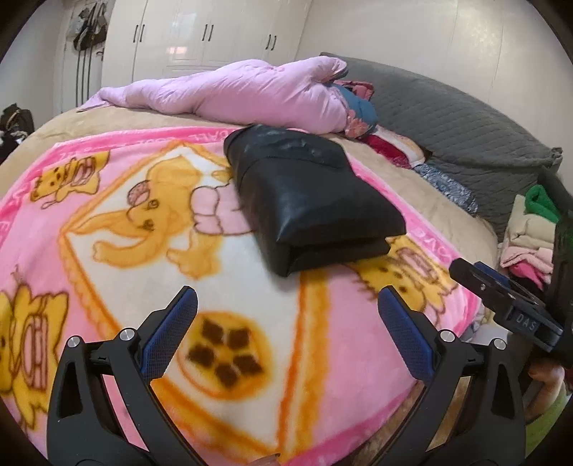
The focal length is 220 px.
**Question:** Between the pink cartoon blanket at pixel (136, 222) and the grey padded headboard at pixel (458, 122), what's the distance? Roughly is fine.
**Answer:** 1477 mm.

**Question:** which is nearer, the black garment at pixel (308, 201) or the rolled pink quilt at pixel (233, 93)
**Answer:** The black garment.

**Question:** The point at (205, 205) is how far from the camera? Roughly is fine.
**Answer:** 352 mm.

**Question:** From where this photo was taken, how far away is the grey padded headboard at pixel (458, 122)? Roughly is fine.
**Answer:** 865 mm.

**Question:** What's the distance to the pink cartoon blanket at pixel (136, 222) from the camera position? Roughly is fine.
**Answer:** 280 mm.

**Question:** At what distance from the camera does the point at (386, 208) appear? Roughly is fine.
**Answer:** 293 mm.

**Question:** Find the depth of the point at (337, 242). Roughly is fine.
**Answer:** 292 mm.

